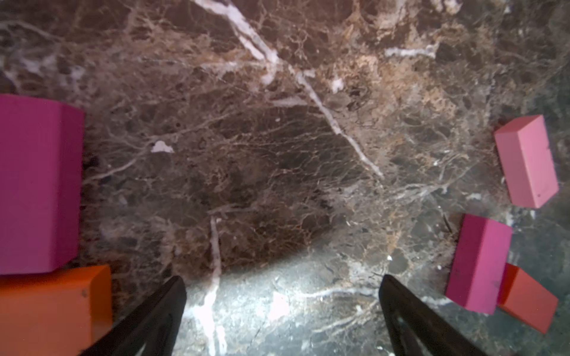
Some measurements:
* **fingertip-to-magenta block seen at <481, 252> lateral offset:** right by 14 centimeters
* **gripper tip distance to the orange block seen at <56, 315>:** 9 centimeters
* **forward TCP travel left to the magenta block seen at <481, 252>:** 4 centimeters
